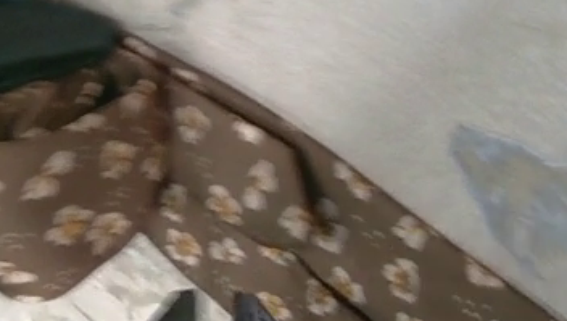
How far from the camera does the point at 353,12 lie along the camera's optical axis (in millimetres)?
136

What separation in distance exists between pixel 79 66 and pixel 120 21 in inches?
0.76

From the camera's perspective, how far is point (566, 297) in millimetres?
143

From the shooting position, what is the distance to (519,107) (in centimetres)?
12.8

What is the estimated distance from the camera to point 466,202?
144 millimetres

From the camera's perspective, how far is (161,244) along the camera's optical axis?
0.21m

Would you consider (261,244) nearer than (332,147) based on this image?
No

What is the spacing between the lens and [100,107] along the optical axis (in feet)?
0.54

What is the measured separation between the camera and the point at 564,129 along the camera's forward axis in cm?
12.5

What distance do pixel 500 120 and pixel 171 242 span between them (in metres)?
0.11

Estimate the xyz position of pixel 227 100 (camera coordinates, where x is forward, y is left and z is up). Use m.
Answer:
(0.165, 0.013, 0.014)

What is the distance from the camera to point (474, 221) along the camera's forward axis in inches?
5.73

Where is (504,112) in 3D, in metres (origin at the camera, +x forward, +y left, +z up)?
(0.130, -0.040, 0.009)

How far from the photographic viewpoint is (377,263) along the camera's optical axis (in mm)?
162

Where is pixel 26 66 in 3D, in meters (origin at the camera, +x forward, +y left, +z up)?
(0.152, 0.058, 0.021)

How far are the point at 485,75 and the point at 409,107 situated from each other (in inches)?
0.68

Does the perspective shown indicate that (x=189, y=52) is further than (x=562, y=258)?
Yes

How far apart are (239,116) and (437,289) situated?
0.191 feet

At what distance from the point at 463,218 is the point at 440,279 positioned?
0.02 m

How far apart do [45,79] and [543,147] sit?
106 millimetres

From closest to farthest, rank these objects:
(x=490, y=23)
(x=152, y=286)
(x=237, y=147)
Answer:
(x=490, y=23), (x=237, y=147), (x=152, y=286)

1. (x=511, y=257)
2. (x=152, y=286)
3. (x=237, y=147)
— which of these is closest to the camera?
(x=511, y=257)

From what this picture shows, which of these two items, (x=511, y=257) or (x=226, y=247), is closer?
(x=511, y=257)
